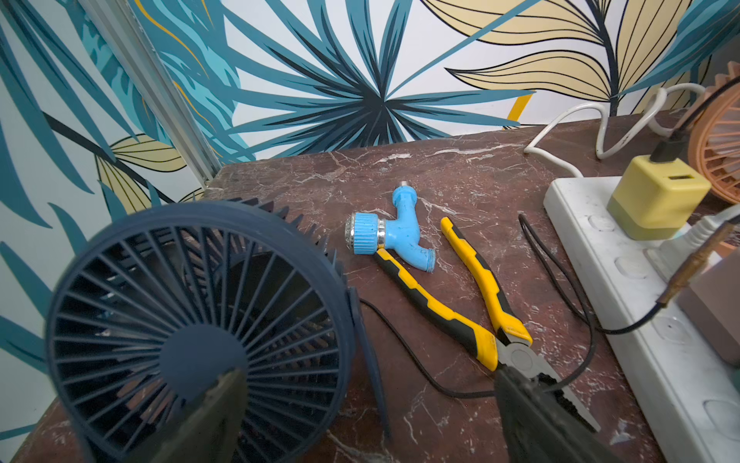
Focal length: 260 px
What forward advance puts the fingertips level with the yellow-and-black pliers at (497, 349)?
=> Around 5.8 cm forward.
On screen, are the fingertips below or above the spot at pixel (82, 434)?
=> In the frame, the fingertips are above the spot at pixel (82, 434).
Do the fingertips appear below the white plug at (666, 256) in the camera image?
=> Yes.
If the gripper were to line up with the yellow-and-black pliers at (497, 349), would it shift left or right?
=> Hmm, right.
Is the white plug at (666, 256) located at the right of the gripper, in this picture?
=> Yes
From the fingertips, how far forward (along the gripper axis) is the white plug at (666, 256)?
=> 9.0 cm along the approach axis.
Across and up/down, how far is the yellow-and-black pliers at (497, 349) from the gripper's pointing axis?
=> The gripper should go 8.5 cm right and 5.6 cm down.
